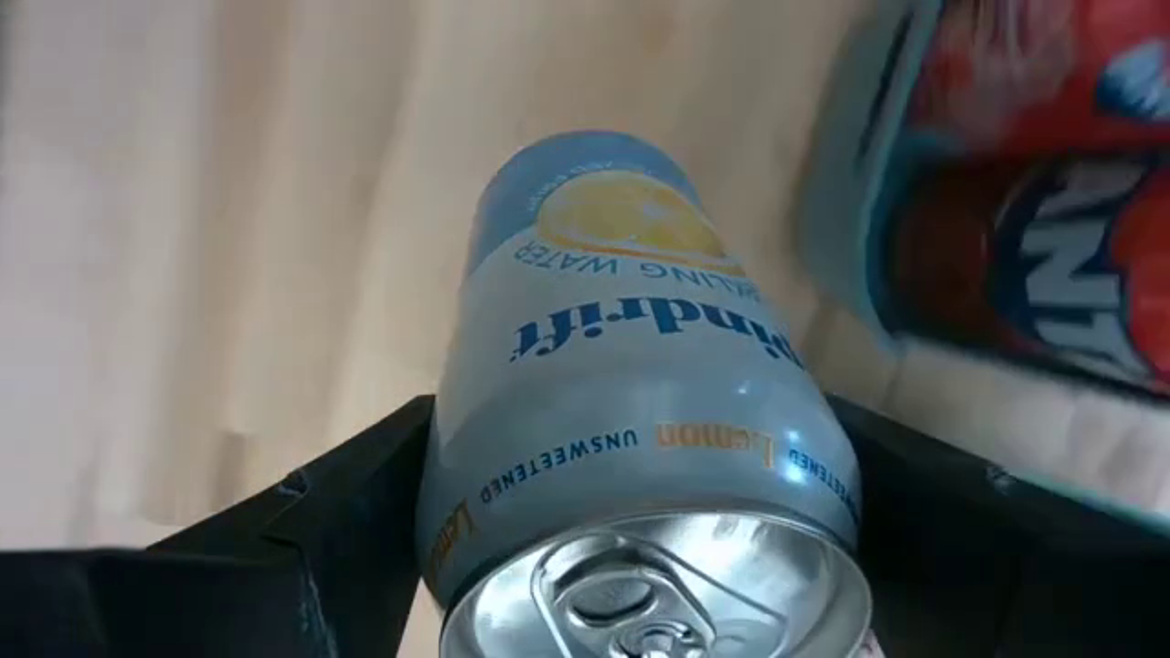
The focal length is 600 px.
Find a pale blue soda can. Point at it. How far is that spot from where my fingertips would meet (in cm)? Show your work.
Where the fingertips would meet: pixel (641, 427), depth ≈ 10.9 cm
Pale blue soda can: pixel (631, 393), depth ≈ 7.4 cm
Ahead = object depth - fingertip depth = 7.4 - 10.9 = -3.5 cm
Right of the fingertips ≈ -0.5 cm
Down from the fingertips ≈ -1.0 cm
Total distance = √(ahead² + right² + down²) = √((-3.5)² + (-0.5)² + (-1.0)²) = 3.7 cm
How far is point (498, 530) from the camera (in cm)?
6.9
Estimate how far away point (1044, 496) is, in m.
0.067
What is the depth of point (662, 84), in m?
0.226
